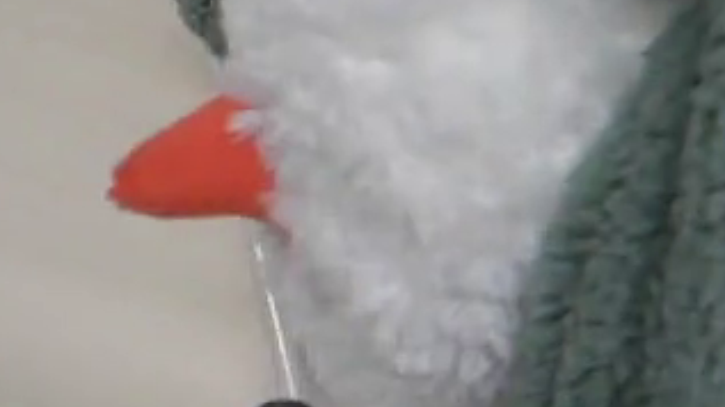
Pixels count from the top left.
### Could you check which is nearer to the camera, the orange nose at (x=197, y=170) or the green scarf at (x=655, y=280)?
the green scarf

